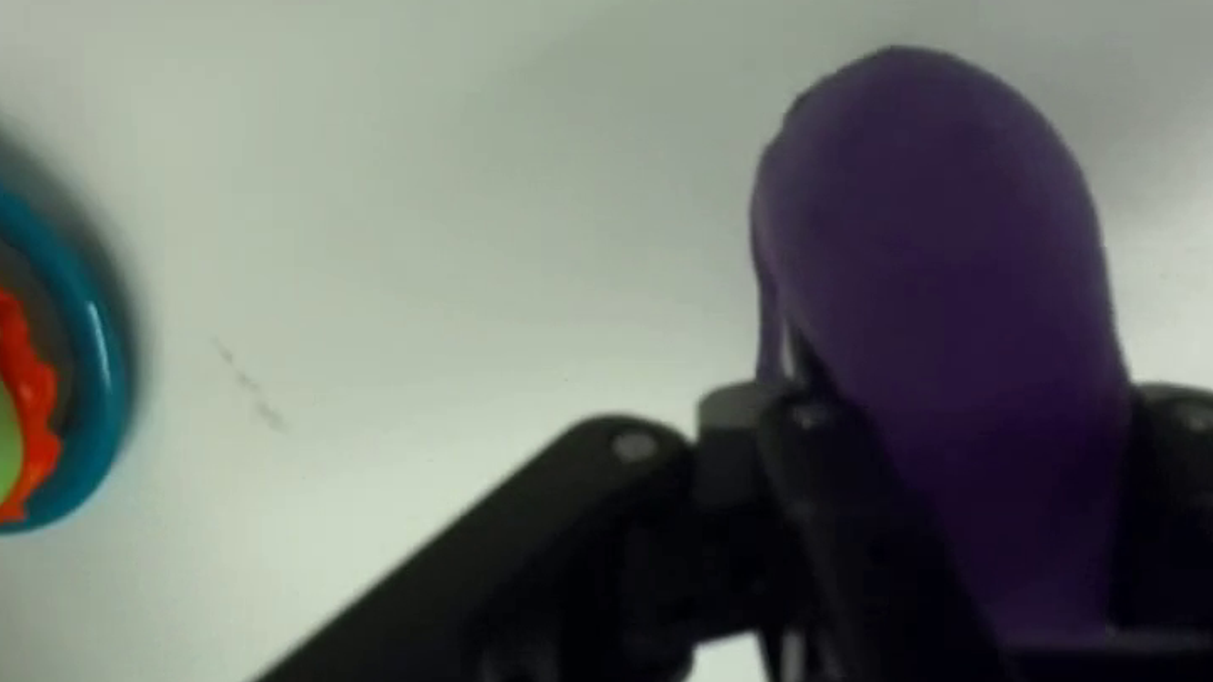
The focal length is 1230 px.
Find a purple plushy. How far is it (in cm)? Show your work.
Location: (924, 229)
Opposite edges: (828, 373), (1113, 316)
Apparent size = √((1113 - 828)² + (373 - 316)²) = 291 px
True size ≈ 3.4 cm
Distance from the camera = focal length × true size / apparent size = 1230 × 3.4 / 291 = 14.4 cm
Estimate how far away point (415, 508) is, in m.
0.27
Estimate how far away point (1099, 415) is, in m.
0.13
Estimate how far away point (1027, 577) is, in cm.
12.8
